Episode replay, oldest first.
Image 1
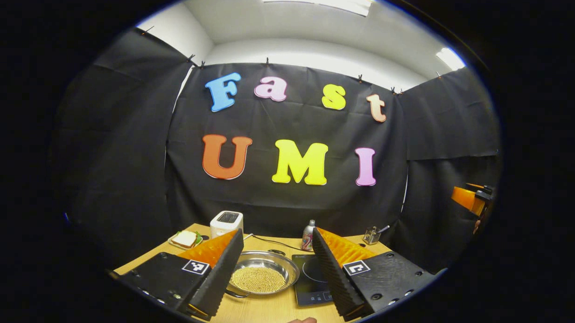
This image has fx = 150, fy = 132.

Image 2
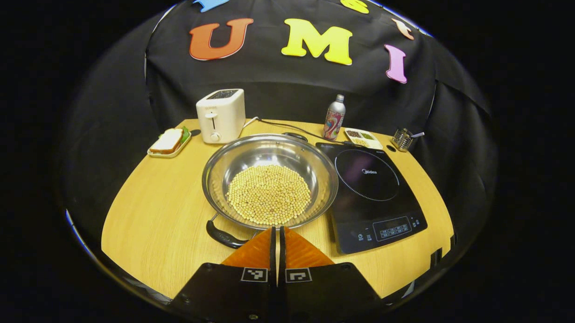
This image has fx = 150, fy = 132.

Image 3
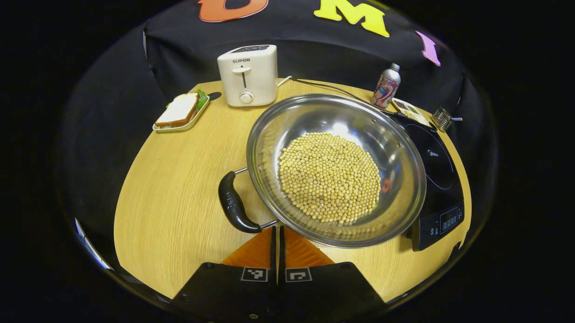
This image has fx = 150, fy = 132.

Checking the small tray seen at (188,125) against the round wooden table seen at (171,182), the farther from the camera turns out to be the small tray.
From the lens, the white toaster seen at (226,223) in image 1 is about 21.0 inches away.
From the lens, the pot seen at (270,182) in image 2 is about 12.5 inches away.
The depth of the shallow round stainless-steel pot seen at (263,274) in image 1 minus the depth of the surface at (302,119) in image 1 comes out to -21.2 inches.
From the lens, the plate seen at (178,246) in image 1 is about 15.6 inches away.
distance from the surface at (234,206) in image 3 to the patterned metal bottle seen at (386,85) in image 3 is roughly 18.7 inches
